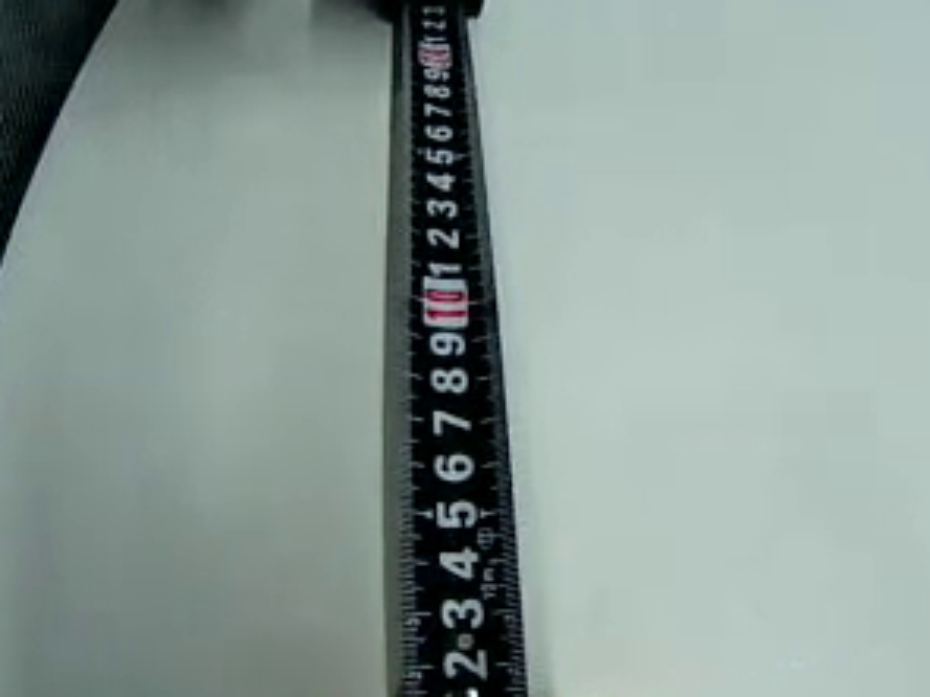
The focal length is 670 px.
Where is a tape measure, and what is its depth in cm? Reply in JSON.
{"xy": [463, 660], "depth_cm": 11.9}
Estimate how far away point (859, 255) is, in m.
0.170
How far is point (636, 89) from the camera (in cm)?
19.9
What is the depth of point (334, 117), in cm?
19.7
